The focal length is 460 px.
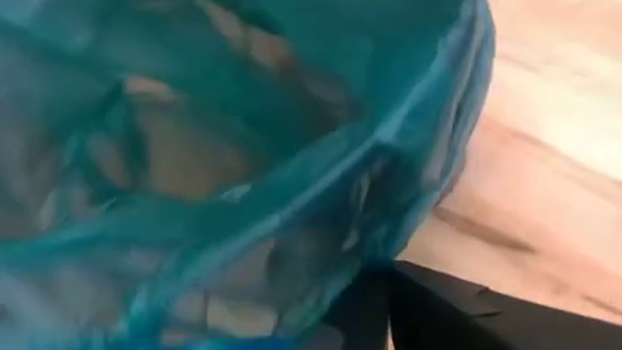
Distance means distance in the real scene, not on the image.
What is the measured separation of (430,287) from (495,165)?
220 mm

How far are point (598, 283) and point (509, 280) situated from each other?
48mm

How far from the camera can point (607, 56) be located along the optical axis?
0.829 feet

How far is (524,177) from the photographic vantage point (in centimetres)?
26.6

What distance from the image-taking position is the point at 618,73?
0.249 meters

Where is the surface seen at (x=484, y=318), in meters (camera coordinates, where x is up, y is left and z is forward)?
(-0.019, -0.023, 0.059)

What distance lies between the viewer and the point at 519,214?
26.5 cm

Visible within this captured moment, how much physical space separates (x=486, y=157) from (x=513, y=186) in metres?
0.024

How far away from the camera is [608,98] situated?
25.0 cm

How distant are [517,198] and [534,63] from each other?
83 millimetres

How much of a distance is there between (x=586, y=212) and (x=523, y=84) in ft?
0.278

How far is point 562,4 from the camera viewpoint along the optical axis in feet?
0.874

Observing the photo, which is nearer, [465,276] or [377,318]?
[377,318]

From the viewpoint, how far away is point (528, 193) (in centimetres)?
26.4

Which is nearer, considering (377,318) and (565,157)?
(377,318)

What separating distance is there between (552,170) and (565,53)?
70 mm

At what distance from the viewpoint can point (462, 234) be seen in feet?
0.914

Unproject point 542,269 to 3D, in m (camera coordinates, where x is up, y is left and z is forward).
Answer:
(-0.056, -0.138, 0.257)

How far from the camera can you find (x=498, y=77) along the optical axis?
279 millimetres

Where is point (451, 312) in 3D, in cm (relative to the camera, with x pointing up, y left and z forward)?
(-2.0, -2.1, 6.4)
